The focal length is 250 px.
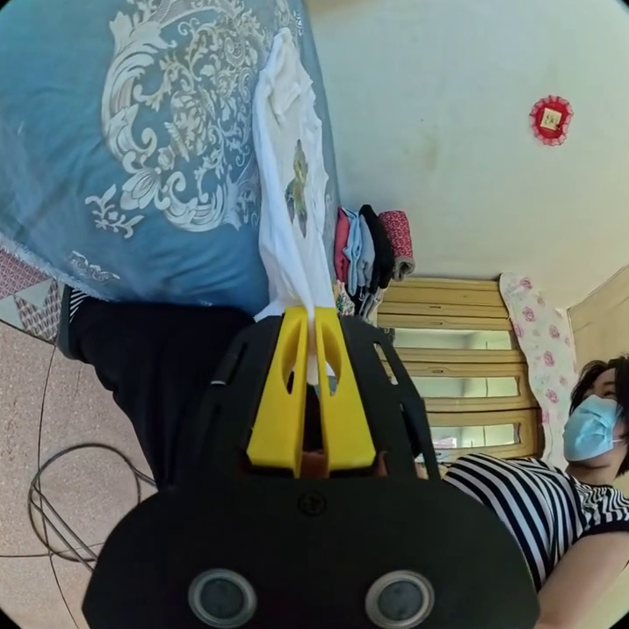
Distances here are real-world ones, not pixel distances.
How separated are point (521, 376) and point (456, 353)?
2.157 ft

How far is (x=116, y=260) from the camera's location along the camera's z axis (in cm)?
23.2

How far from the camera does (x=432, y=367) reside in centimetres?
182.1

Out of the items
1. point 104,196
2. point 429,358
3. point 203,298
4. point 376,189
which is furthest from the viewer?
point 429,358

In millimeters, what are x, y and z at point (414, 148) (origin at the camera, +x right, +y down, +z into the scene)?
(512, -852, 1037)

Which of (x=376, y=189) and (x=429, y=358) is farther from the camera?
(x=429, y=358)

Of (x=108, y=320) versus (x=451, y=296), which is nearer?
(x=108, y=320)

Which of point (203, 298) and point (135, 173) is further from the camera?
point (203, 298)

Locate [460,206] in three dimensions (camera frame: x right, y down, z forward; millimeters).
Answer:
(938, -690, 1334)

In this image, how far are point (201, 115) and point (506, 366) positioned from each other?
237.2 centimetres

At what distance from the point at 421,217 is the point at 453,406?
4.693 ft

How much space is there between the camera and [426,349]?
6.183 ft

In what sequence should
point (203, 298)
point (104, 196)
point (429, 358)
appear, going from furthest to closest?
1. point (429, 358)
2. point (203, 298)
3. point (104, 196)

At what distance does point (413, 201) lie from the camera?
4.518 feet

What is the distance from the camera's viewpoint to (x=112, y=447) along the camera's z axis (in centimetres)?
58.7

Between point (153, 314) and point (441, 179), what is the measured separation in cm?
150.1

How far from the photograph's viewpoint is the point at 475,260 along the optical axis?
5.897 feet

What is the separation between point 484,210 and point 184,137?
174.0cm

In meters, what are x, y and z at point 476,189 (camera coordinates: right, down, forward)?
(0.969, -0.749, 1.176)

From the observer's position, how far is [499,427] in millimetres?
1563

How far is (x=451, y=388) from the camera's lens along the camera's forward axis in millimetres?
1784

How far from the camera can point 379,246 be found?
49.40 inches

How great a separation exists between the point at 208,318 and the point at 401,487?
0.359 meters
